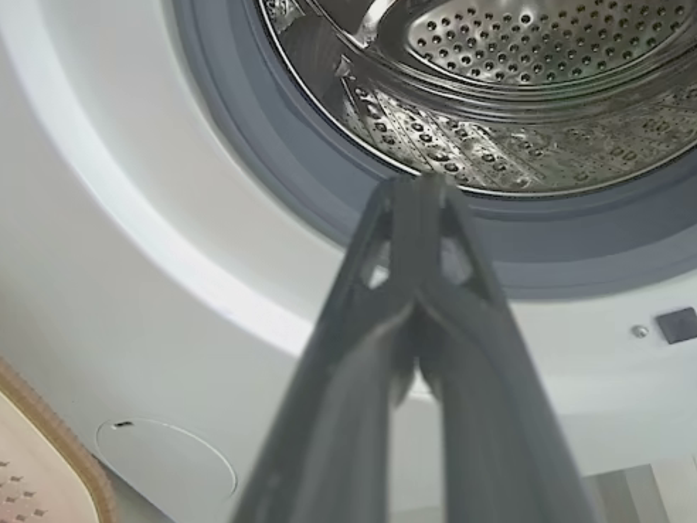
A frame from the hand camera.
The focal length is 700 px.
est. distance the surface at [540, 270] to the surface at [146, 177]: 23.3 cm.
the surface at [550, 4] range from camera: 67.4 cm.
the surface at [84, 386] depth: 53.7 cm.
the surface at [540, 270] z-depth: 39.7 cm.
